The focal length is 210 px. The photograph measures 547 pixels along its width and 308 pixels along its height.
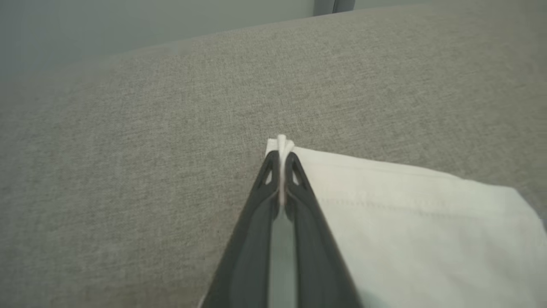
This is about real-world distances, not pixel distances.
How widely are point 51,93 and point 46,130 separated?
0.032 m

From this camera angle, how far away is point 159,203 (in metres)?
0.087

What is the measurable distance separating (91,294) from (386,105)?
0.150m

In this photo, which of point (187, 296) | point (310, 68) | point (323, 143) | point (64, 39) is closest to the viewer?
point (187, 296)

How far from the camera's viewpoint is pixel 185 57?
12.4 cm

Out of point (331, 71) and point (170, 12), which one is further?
point (170, 12)

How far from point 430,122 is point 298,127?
64 mm

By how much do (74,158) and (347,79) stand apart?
143 millimetres

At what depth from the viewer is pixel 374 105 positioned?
10.3 centimetres

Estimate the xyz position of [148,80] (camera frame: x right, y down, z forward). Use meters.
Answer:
(-0.072, -0.039, 0.116)

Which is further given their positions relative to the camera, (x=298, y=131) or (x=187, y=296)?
(x=298, y=131)

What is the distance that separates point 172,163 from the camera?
0.306 ft

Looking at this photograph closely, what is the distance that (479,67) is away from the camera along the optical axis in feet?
0.372

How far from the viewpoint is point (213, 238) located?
8.1cm

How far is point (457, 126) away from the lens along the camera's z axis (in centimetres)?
9.7

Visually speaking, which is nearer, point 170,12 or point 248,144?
point 248,144

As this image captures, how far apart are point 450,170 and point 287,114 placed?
76 mm

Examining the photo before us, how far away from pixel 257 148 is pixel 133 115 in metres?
0.068

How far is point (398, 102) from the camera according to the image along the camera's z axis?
0.103 meters

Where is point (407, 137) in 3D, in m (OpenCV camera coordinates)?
(0.062, -0.005, 0.095)

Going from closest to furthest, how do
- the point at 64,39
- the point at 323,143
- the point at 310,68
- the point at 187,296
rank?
1. the point at 187,296
2. the point at 323,143
3. the point at 310,68
4. the point at 64,39

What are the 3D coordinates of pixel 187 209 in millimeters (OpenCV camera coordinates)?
(-36, 25, 85)

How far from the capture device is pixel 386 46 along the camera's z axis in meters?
0.122
